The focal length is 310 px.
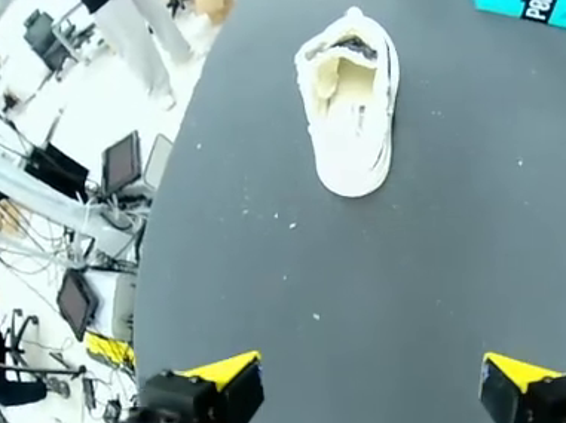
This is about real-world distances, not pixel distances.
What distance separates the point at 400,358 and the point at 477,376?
0.255 ft

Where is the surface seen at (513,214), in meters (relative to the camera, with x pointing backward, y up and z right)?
(-0.256, 0.001, 0.233)

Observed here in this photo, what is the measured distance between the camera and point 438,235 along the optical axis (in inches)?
10.86

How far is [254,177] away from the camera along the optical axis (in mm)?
369

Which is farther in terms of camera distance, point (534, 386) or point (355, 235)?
point (355, 235)

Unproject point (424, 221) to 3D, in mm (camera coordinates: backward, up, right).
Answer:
(-286, -9, 139)

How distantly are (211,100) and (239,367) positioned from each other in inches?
17.02

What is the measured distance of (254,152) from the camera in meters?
0.384

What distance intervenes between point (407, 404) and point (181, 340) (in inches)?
9.86

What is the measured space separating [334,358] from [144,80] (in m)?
1.988

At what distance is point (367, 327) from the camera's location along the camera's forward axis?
0.267 m

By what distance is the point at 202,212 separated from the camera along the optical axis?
376 mm

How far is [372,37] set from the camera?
283 millimetres

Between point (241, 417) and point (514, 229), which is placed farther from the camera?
point (514, 229)

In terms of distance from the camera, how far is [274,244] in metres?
0.329

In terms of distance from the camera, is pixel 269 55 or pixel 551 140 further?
pixel 269 55

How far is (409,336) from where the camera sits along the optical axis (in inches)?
9.89
